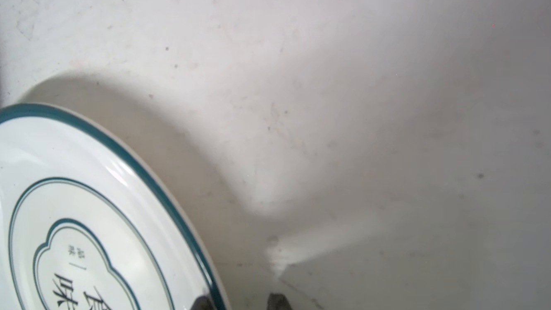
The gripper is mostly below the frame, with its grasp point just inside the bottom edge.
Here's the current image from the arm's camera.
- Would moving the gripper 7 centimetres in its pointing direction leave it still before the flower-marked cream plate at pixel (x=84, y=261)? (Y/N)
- N
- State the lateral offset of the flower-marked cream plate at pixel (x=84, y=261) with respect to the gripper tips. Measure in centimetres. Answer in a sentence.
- Compared with the fingertips, the flower-marked cream plate at pixel (x=84, y=261) sits off to the side by 7.0 centimetres left.
